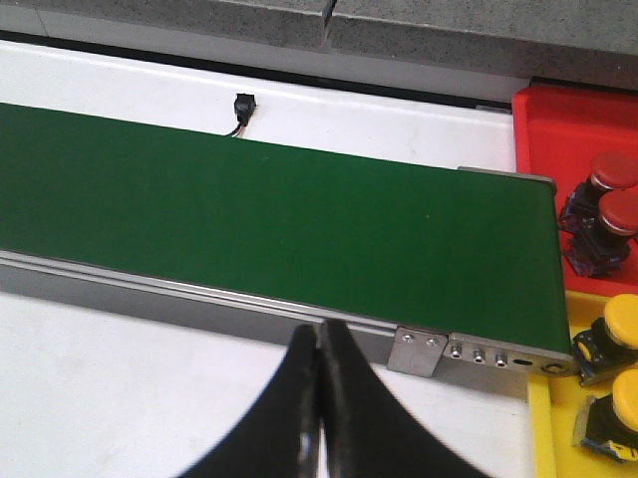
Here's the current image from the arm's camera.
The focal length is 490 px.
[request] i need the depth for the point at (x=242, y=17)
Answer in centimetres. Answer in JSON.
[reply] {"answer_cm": 52.0}
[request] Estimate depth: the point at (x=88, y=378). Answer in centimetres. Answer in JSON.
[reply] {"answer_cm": 36.8}
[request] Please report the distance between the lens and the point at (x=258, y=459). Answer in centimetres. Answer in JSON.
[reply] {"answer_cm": 6.4}
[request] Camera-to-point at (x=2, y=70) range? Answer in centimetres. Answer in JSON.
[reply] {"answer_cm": 58.7}
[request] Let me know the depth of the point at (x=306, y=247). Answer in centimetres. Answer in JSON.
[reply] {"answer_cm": 35.4}
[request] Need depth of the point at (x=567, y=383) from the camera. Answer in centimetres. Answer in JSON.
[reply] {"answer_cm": 36.0}
